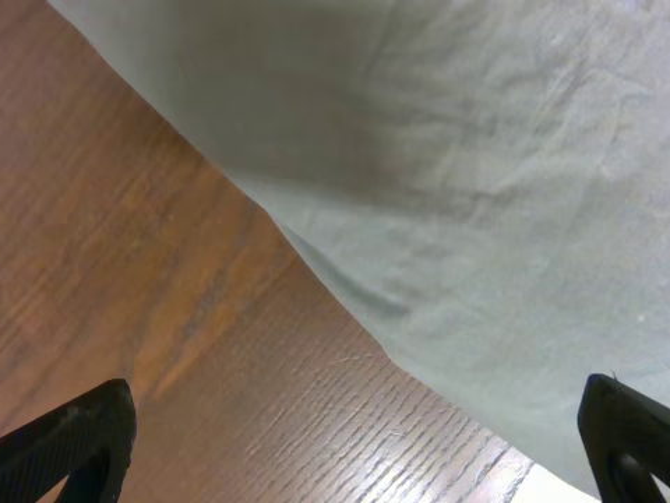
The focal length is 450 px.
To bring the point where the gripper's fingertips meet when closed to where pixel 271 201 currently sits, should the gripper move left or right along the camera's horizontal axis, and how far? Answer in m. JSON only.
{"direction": "left", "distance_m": 0.031}

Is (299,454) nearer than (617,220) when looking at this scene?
No

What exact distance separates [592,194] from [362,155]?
0.317 feet

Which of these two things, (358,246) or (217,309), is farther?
(217,309)

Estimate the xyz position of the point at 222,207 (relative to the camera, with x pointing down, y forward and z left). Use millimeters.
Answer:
(-23, 238, 58)

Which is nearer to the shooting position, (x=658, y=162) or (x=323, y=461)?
(x=658, y=162)

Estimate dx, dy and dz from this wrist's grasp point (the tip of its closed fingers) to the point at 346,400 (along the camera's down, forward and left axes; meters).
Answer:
(0.042, 0.137, -0.003)

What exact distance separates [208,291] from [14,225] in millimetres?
113

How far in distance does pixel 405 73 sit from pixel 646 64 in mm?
101

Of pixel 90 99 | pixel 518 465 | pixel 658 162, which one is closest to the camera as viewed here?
pixel 658 162

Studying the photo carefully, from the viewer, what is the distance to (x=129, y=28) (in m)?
0.202

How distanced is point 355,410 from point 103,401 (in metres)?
0.161

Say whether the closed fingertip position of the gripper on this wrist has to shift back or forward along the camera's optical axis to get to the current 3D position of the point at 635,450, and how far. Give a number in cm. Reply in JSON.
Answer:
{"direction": "back", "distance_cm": 2.2}

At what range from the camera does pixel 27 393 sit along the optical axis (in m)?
0.253

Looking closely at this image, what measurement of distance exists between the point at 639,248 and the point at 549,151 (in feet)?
0.182

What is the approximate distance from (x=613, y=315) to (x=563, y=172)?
6.3 centimetres

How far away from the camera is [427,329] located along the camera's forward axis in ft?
0.632

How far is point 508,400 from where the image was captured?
195mm

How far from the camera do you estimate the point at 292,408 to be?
235mm

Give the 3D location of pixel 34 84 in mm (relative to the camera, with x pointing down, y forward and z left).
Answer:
(-89, 246, 160)

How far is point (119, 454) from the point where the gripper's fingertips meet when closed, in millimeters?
49

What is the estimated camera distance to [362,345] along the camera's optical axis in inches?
9.10

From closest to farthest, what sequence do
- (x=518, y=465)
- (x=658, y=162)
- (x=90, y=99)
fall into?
(x=658, y=162), (x=518, y=465), (x=90, y=99)

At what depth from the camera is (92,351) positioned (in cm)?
24.8

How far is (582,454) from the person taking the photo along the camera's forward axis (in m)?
0.195

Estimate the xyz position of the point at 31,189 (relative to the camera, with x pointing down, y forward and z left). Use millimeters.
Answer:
(-33, 248, 163)

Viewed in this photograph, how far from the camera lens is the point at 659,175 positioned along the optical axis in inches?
7.16
